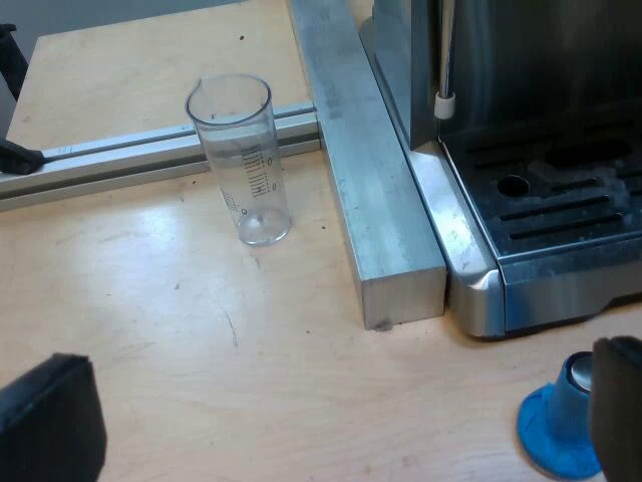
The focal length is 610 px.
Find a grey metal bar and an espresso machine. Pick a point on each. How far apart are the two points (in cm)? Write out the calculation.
Grey metal bar: at (376, 201), depth ≈ 39.2 cm
Espresso machine: at (562, 211), depth ≈ 36.2 cm
Gap across the image ≈ 10.7 cm
Depth gap = 39.2 − 36.2 = 3.0 cm
Total distance = √(gap across the image² + depth gap²) = √(10.7² + 3.0²) = 11.1 cm
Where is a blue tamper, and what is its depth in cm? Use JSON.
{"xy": [557, 434], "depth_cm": 30.9}
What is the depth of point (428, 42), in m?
0.362
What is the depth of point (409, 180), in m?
0.401
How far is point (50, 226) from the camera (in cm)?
48.2
